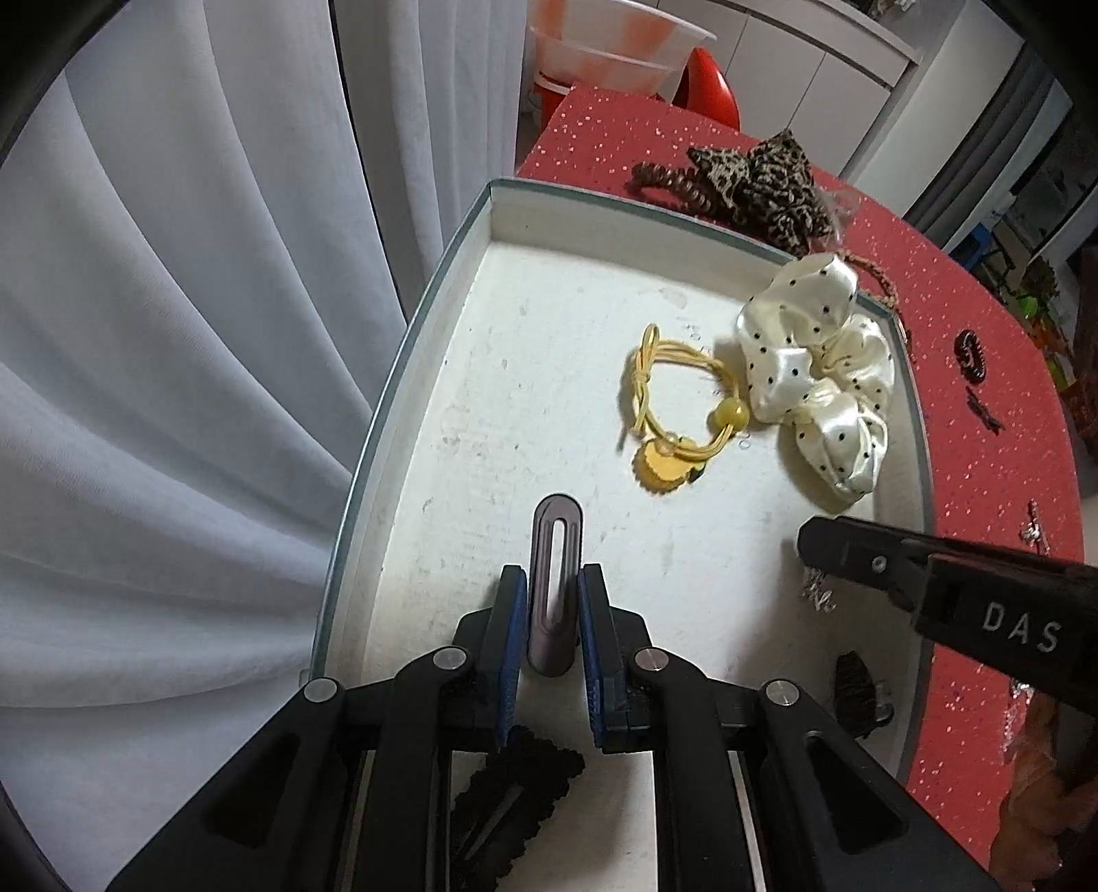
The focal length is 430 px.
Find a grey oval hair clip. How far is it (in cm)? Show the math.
Pixel: (554, 549)
Opposite edges: (549, 677), (558, 493)
Size in pixels = √((558 - 549)² + (677 - 493)²) = 184 px
Actual size ≈ 5.8 cm
Distance = focal length × actual size / size in pixels = 430 × 5.8 / 184 = 13.6 cm
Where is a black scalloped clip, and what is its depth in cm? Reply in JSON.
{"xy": [515, 790], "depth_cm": 10.4}
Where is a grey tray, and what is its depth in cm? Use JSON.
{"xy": [412, 330], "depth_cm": 12.2}
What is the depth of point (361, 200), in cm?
28.7
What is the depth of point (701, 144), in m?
0.247
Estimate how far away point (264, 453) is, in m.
0.271
